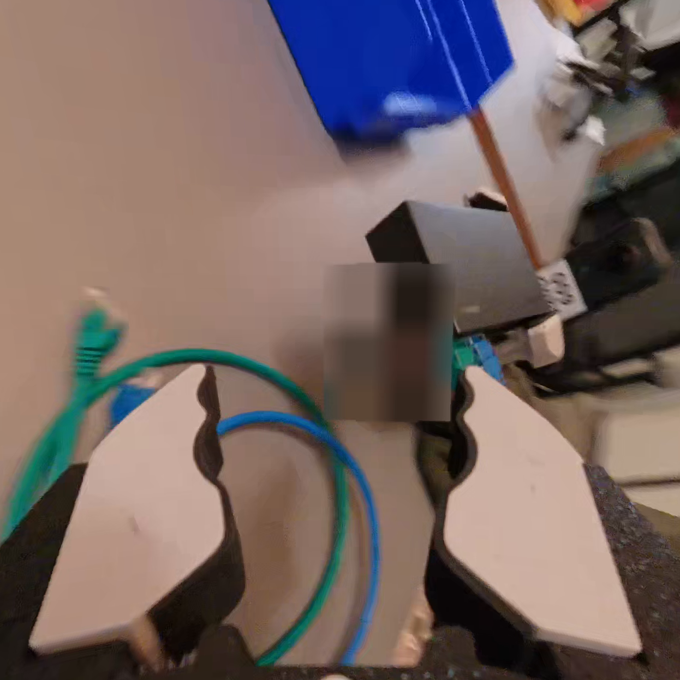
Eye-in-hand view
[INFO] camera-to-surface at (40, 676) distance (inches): 2
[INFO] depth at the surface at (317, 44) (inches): 14
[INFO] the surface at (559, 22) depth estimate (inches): 54
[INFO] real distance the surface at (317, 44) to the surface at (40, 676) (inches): 16
